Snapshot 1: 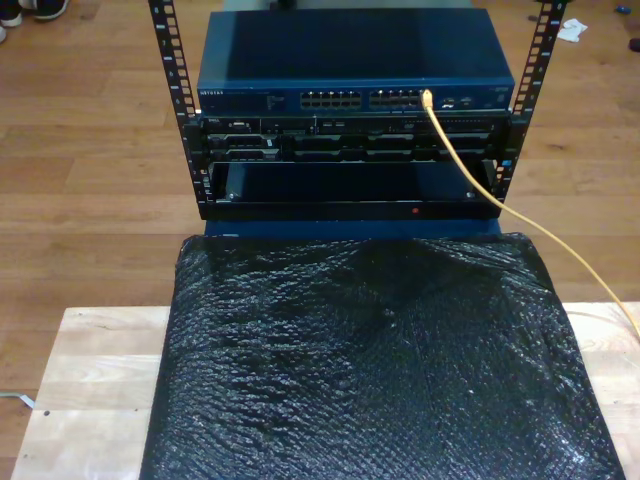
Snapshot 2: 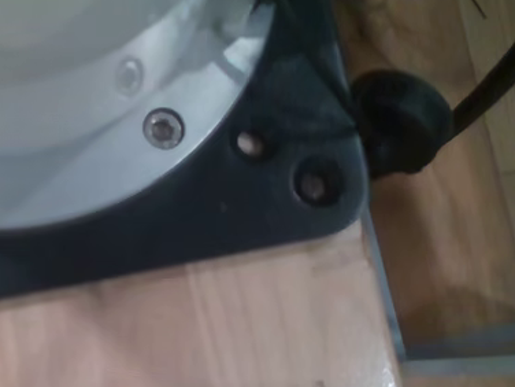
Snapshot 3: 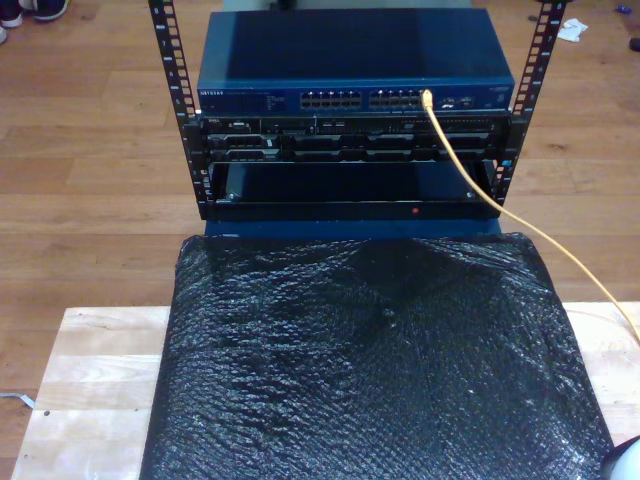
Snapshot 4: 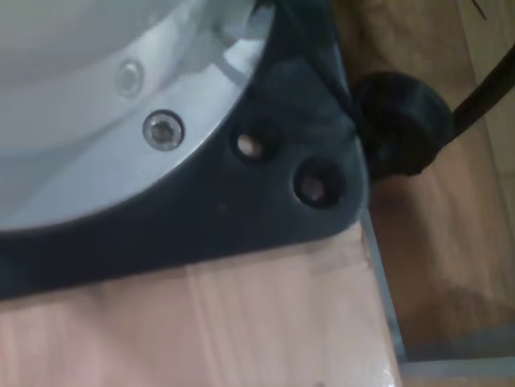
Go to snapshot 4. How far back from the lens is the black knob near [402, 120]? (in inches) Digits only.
7.4
